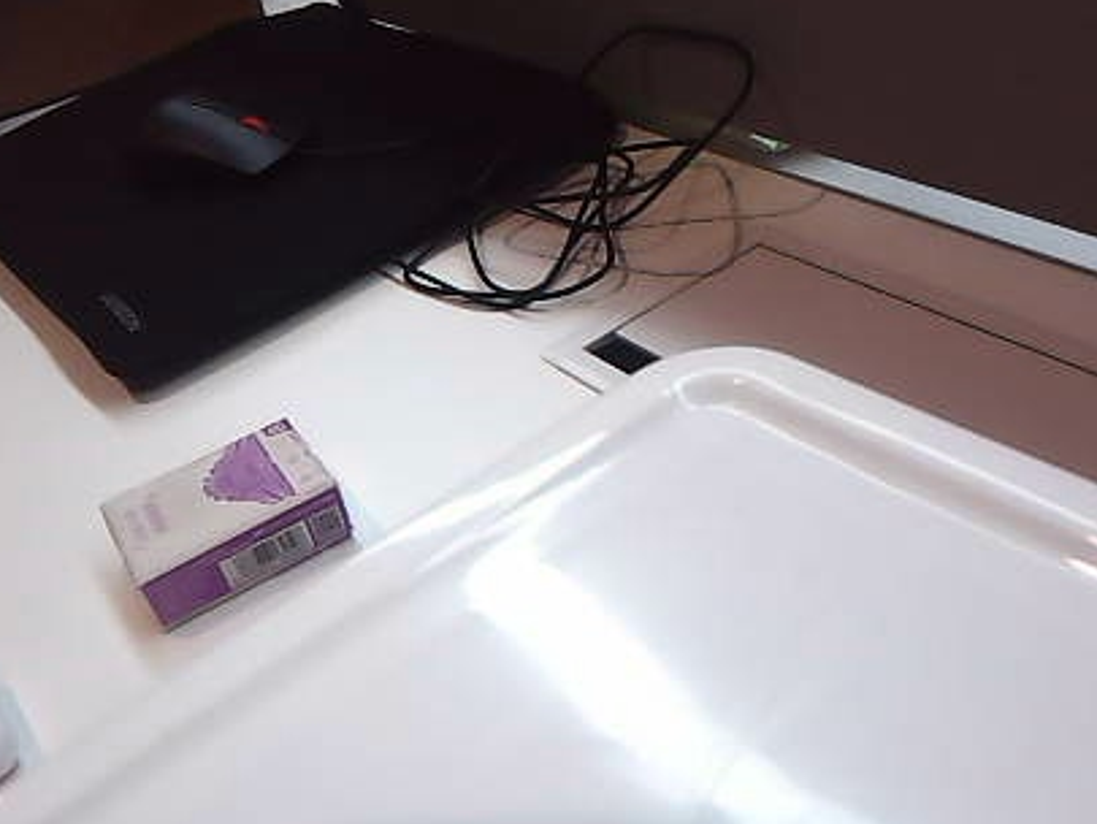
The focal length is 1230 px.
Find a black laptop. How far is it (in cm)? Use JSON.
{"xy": [264, 201], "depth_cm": 60.5}
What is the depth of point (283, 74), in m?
0.730
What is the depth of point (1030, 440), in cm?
38.7
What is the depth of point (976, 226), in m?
0.478
